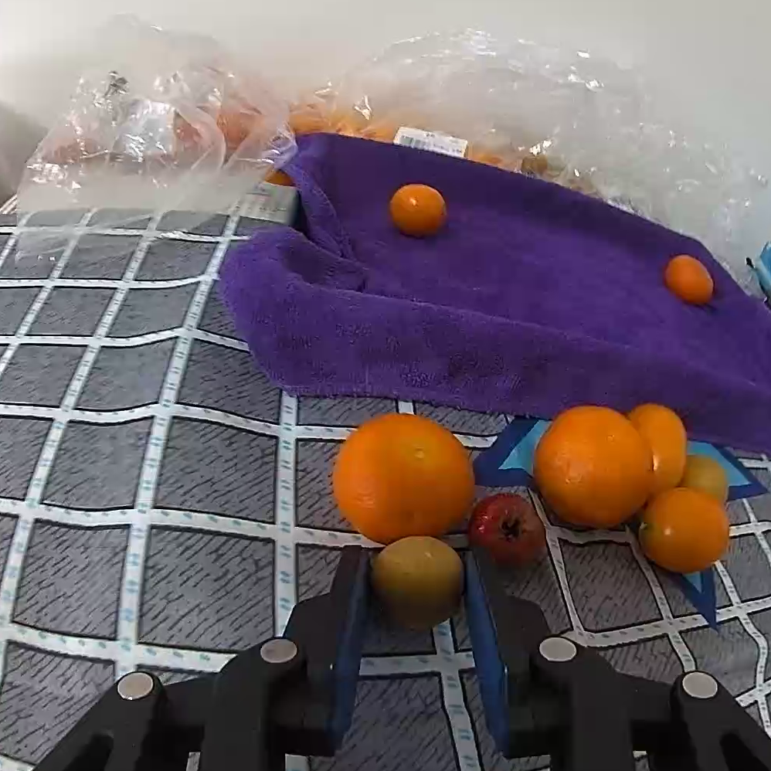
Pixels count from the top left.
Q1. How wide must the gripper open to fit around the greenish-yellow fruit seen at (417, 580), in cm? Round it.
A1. Maybe 2 centimeters.

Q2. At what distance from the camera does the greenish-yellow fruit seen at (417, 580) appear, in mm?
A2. The camera is 113 millimeters from the greenish-yellow fruit seen at (417, 580).

